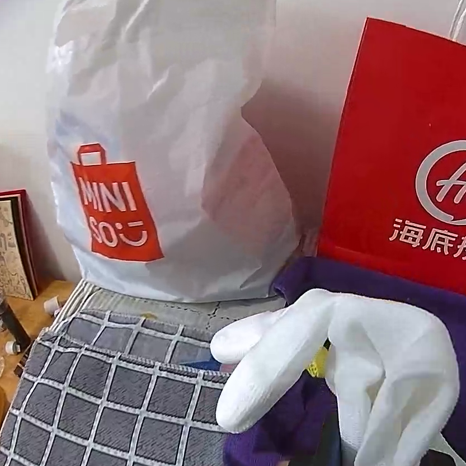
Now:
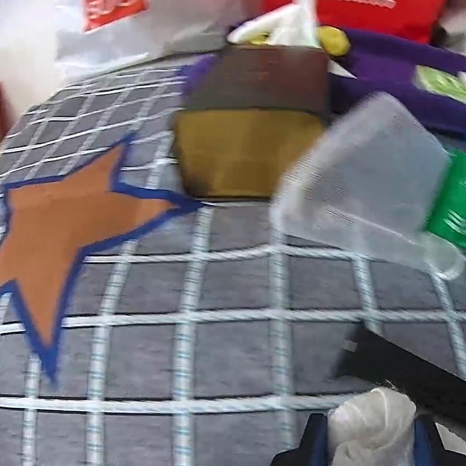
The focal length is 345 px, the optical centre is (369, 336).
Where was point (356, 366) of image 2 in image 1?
out of view
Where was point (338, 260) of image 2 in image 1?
out of view
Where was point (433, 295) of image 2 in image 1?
out of view
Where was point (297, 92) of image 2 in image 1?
out of view
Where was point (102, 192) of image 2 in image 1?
out of view
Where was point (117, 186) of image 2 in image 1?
out of view
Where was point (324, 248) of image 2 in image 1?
out of view
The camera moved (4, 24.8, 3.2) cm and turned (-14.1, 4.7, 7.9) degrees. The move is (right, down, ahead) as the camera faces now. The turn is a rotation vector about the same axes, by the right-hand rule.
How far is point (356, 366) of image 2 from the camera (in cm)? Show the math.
In image 1: out of view, so can't triangulate
Depth by eye ≈ 15.0 cm
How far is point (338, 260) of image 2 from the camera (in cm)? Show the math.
In image 1: out of view, so can't triangulate
Depth by eye ≈ 17.4 cm
